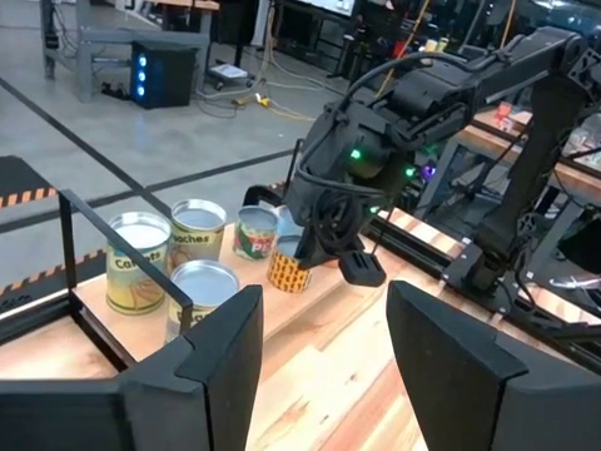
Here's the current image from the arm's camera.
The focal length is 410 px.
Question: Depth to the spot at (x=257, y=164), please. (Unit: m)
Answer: The depth is 3.083 m.

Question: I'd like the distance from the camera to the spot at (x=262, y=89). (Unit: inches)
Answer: I'd say 190.1 in.

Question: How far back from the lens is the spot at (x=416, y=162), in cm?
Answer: The spot at (x=416, y=162) sits about 44.2 cm away.

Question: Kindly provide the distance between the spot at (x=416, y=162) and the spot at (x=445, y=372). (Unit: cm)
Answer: About 39.1 cm, straight-line.

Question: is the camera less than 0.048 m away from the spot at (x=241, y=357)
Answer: no

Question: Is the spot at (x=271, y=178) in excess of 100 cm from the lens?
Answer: yes

